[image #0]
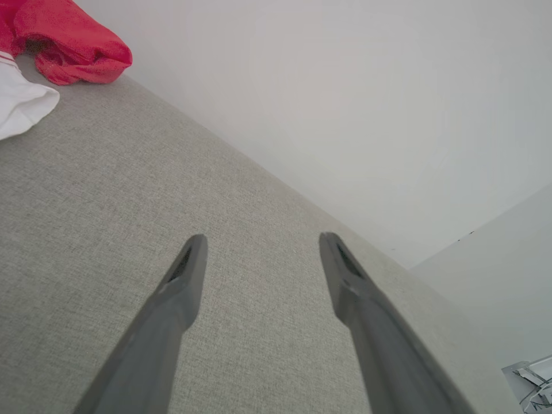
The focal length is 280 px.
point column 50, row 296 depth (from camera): 15.7 centimeters
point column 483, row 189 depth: 67.7 centimeters
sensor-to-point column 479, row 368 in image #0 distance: 43.8 centimeters
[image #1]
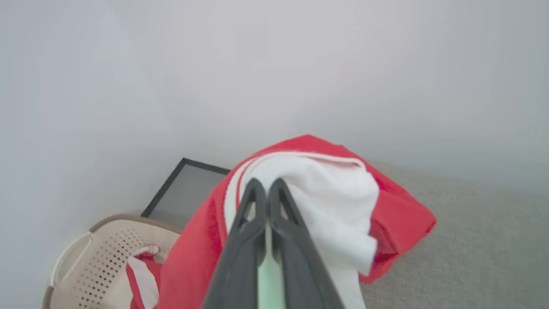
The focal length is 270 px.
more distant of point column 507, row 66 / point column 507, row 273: point column 507, row 66
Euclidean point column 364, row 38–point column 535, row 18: 18.0 centimeters
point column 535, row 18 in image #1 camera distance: 27.1 centimeters
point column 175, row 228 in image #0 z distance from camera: 24.2 centimeters
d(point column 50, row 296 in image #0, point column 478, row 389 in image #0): 50.5 centimeters
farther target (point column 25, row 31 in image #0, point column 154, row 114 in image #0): point column 154, row 114 in image #0
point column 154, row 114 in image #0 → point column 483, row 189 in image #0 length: 72.6 centimeters
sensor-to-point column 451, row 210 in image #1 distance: 28.7 centimeters
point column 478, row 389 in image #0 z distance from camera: 38.7 centimeters
